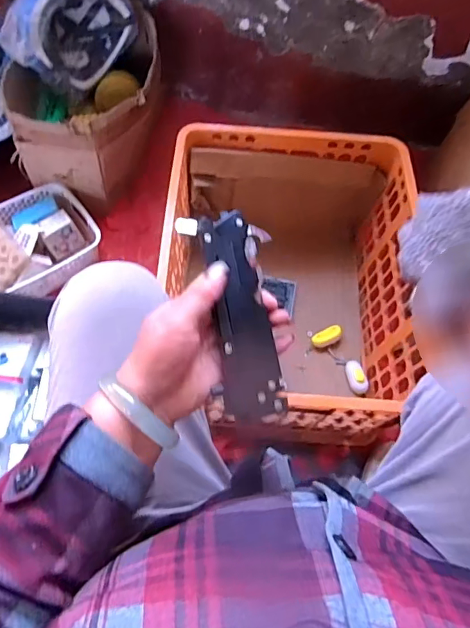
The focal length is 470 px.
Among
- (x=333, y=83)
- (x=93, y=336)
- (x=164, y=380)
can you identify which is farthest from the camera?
(x=333, y=83)

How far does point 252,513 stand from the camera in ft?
1.080

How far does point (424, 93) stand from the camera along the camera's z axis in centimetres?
107.3

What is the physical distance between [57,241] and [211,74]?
56.6 cm

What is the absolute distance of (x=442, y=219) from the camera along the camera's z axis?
37.7 centimetres

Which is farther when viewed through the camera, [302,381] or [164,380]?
[302,381]

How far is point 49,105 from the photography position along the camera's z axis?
0.945 metres

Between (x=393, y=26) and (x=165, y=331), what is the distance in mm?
936

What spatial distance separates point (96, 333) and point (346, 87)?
3.054ft

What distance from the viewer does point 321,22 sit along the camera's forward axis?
3.096ft

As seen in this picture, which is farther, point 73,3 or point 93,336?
point 73,3

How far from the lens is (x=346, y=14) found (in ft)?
3.032

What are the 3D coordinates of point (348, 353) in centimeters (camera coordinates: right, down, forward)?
(22.2, 7.3, 96.1)

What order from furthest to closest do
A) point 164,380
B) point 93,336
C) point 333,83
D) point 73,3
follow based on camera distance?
1. point 333,83
2. point 73,3
3. point 93,336
4. point 164,380

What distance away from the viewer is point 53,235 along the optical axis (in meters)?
0.902

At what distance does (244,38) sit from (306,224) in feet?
1.523

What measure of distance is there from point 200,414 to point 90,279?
178 mm

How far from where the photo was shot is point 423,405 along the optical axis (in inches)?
22.03

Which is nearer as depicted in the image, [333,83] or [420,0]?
[420,0]

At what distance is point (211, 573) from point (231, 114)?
3.735ft

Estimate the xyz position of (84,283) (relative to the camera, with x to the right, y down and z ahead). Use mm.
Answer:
(-152, -32, 470)

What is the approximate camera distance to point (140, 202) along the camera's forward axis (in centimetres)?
106.4

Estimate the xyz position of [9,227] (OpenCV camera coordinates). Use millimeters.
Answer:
(-463, -179, 934)
